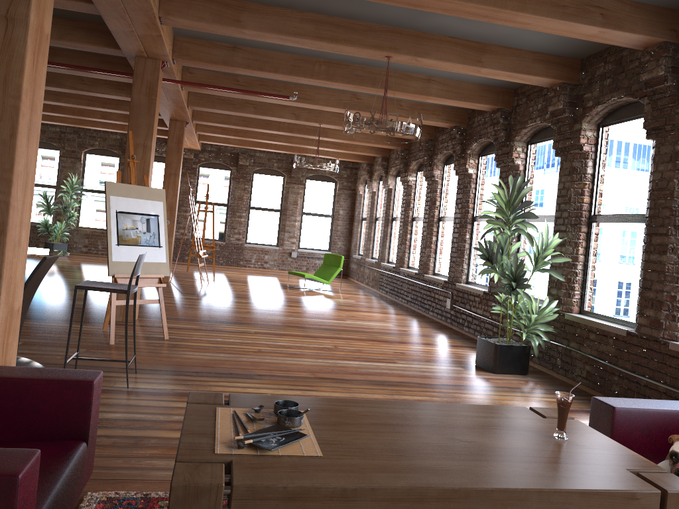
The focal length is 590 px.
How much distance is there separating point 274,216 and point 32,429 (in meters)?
14.2

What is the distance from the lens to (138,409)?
12.7 feet

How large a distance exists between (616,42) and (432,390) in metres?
3.36

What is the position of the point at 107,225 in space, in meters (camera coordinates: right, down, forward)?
(-2.29, -0.02, 5.79)

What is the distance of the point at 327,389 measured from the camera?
15.8ft

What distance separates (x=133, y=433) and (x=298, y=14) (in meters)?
4.05

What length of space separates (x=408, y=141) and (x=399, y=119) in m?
0.65

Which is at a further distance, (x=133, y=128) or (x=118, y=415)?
(x=133, y=128)

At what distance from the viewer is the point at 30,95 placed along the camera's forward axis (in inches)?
103

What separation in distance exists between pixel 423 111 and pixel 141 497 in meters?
7.37

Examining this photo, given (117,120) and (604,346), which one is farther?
(117,120)

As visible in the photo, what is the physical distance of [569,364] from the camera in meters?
6.02

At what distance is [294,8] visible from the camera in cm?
564

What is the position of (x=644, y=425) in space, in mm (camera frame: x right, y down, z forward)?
(1478, 961, 2844)

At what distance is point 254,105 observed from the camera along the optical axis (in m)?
9.97

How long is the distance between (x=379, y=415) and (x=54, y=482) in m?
1.22

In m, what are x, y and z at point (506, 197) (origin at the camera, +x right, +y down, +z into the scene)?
(1.71, -0.30, 6.04)

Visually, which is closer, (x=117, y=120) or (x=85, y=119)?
(x=117, y=120)

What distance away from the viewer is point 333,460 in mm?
1926

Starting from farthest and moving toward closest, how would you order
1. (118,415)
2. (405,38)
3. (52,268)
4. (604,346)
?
(52,268) → (405,38) → (604,346) → (118,415)

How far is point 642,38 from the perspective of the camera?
480cm

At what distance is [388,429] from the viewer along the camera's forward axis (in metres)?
2.29

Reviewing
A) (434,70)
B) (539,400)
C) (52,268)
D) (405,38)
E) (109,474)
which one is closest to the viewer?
(109,474)
